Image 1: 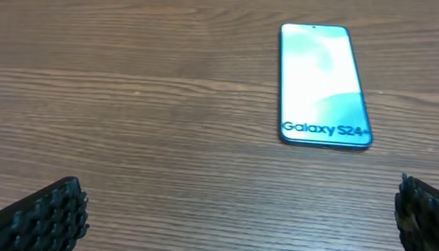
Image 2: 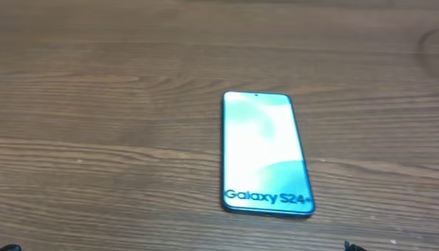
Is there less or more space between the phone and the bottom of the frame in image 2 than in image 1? Less.
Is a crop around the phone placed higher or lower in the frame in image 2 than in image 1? Lower.
